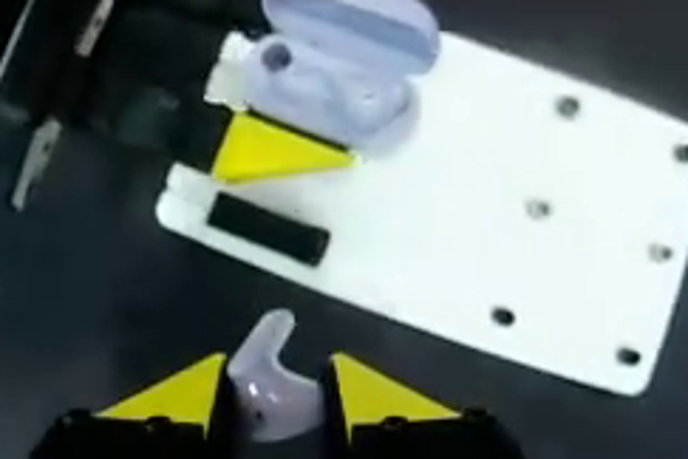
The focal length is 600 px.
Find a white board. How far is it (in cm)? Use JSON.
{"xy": [525, 230], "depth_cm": 30.3}
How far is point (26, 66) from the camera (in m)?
0.171
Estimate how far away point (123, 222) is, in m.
0.336
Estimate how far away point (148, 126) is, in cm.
17.6
